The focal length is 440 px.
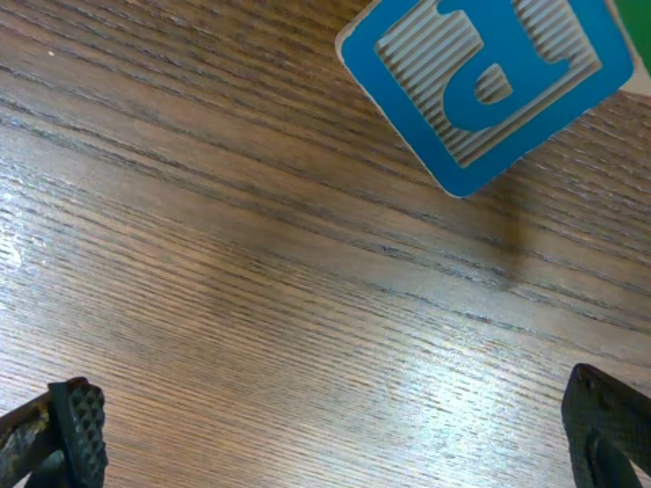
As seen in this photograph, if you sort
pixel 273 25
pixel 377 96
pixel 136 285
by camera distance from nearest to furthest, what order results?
pixel 377 96 → pixel 273 25 → pixel 136 285

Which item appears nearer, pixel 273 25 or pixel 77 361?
pixel 273 25

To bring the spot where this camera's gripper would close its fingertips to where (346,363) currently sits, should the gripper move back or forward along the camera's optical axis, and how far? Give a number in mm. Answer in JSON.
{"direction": "forward", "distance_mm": 26}

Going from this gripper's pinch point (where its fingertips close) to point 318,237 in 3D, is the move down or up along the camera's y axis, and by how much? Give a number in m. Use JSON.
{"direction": "up", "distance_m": 0.035}

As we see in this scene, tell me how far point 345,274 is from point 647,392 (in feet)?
0.306

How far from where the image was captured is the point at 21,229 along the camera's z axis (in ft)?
0.347

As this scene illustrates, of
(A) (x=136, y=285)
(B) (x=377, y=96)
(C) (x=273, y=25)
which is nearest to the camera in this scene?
(B) (x=377, y=96)

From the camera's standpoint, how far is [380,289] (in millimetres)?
111

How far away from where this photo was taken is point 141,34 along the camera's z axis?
86mm

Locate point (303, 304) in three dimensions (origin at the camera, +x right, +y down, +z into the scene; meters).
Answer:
(-0.006, 0.015, 0.113)

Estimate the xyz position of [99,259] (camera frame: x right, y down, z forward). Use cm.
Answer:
(-5.6, 0.4, 10.9)

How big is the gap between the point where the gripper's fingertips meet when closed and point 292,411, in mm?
39

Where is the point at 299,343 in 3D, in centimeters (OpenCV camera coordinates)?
(-0.7, 2.7, 11.9)

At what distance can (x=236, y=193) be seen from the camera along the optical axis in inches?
3.95

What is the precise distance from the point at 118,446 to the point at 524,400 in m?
0.126

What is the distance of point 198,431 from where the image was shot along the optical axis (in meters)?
0.135

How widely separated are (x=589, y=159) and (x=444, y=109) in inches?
2.02

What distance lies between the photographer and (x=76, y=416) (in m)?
0.079

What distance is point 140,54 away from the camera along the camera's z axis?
0.287 ft

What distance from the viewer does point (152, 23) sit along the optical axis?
0.085 metres

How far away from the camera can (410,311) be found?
0.372 feet

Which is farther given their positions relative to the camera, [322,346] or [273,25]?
[322,346]

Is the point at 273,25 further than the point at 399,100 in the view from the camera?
Yes

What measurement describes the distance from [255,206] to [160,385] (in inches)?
2.54

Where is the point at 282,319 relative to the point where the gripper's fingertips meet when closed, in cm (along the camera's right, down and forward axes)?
(-0.9, -1.4, 2.0)

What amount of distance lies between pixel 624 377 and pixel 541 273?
4.5 centimetres

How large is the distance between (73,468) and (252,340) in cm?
4.9
